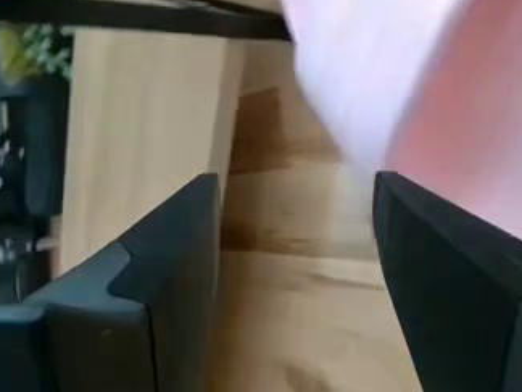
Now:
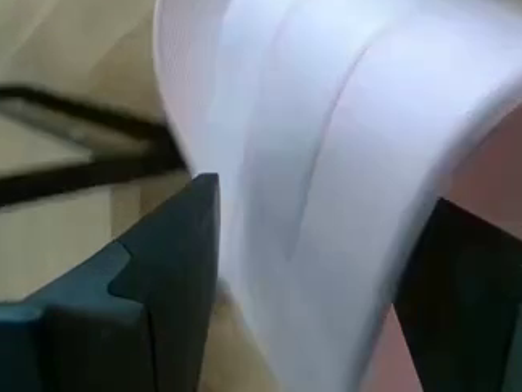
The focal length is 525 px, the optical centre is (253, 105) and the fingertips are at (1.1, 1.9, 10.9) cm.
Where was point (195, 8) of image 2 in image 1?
out of view
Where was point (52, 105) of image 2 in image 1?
out of view
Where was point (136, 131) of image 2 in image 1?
[242, 11]
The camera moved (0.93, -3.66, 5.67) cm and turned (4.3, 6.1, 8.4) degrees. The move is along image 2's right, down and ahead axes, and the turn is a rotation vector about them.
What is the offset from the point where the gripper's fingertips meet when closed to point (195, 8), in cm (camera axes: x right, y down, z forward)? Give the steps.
In image 1: out of view, so can't triangulate
Depth: about 15.9 cm
Right of the camera = (x - centre x) * depth / focal length = (195 - 253) * 15.9 / 525 = -1.8 cm
Down from the camera = (y - centre y) * depth / focal length = (8 - 105) * 15.9 / 525 = -2.9 cm
Offset = (right, down, depth) - fingertips = (-1.8, -2.9, 15.9) - (1.1, 1.9, 10.9) = (-2.9, -4.8, 5.0) cm
Between the fingers? no
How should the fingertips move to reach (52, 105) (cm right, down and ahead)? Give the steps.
In image 1: out of view, so can't triangulate
Depth: about 29.7 cm
Right of the camera = (x - centre x) * depth / focal length = (52 - 253) * 29.7 / 525 = -11.4 cm
Down from the camera = (y - centre y) * depth / focal length = (105 - 105) * 29.7 / 525 = 0.0 cm
Offset = (right, down, depth) - fingertips = (-11.4, 0.0, 29.7) - (1.1, 1.9, 10.9) = (-12.5, -1.9, 18.8) cm
Between the fingers? no
